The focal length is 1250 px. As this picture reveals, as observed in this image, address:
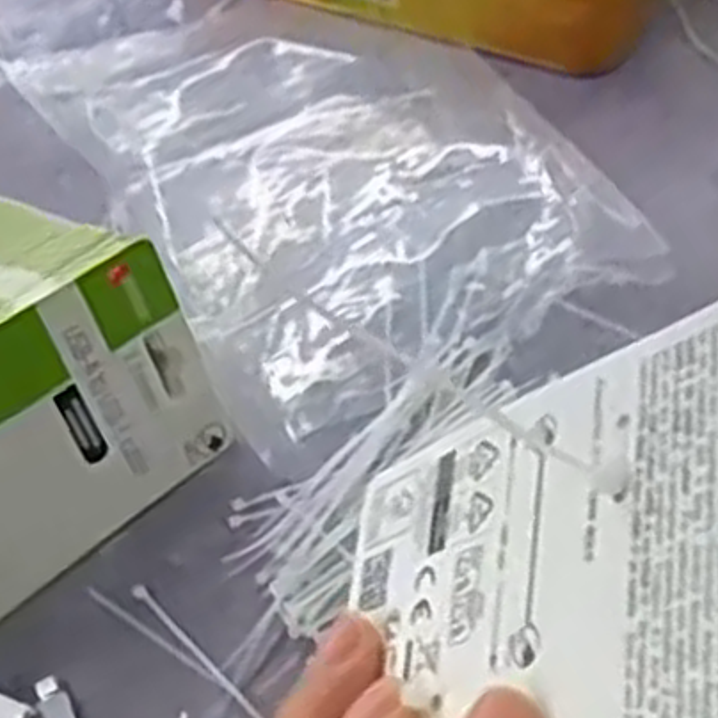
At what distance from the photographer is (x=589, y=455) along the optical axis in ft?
0.62

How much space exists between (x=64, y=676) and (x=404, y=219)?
0.718ft

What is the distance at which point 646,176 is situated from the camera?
532mm

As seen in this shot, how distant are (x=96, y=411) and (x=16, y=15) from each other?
28.2 cm

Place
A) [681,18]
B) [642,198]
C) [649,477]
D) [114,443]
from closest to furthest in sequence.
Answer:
[649,477], [114,443], [642,198], [681,18]

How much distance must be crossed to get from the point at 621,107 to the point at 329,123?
134 millimetres

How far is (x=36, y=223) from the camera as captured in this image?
42.8 cm

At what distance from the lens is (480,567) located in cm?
20.6

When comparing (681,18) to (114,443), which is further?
(681,18)

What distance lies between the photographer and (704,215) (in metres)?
0.52

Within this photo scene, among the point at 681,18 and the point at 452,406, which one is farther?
the point at 681,18

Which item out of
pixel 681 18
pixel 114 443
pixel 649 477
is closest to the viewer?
pixel 649 477

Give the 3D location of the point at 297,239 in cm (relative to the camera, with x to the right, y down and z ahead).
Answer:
(-2.5, -4.9, 51.8)

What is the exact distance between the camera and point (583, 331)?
0.50 m

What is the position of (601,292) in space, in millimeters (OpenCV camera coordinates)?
(99, -27, 504)

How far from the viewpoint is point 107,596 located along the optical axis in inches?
17.80

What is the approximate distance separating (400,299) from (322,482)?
85 mm

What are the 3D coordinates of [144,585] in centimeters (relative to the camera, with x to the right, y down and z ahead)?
(-7.6, 8.1, 45.3)

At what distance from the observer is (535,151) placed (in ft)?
1.76

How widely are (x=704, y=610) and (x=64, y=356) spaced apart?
0.30m

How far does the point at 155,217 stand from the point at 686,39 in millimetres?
270

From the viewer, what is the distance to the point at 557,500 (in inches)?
7.63
